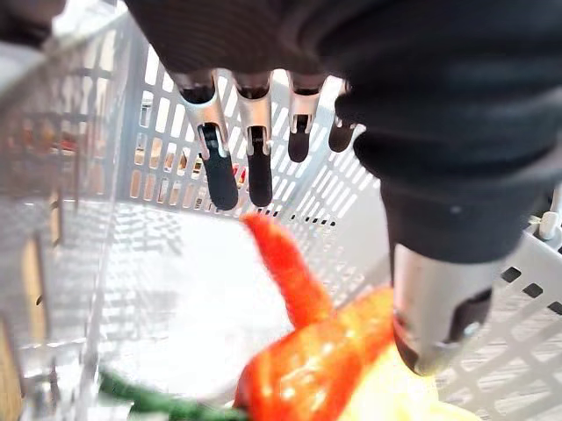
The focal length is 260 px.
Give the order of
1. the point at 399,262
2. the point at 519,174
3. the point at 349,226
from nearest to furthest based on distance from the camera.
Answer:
the point at 519,174, the point at 399,262, the point at 349,226

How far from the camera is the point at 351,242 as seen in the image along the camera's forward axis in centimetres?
28.9

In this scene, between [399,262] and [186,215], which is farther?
[186,215]

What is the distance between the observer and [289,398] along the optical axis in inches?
4.23

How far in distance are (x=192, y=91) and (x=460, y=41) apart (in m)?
0.095

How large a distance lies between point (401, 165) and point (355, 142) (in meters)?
0.018

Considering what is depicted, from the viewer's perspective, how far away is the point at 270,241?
16.4 cm

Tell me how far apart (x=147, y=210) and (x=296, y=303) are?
24.0cm

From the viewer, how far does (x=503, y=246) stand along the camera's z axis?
0.061 meters

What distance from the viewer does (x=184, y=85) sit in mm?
100

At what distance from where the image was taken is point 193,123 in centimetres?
12.4

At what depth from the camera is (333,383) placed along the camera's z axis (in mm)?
114

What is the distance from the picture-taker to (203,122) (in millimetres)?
123

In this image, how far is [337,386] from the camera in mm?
114

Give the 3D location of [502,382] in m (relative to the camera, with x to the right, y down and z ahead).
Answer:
(0.139, 0.107, 0.171)

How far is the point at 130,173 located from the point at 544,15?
0.318 meters

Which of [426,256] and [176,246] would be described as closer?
[426,256]

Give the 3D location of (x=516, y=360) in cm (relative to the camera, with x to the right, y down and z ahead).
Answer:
(14.4, 9.0, 16.6)

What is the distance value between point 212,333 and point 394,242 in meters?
0.237

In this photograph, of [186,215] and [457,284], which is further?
[186,215]

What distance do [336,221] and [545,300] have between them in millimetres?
186

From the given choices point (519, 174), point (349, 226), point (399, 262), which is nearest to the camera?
point (519, 174)

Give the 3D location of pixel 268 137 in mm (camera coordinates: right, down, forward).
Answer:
(-11, -44, 145)
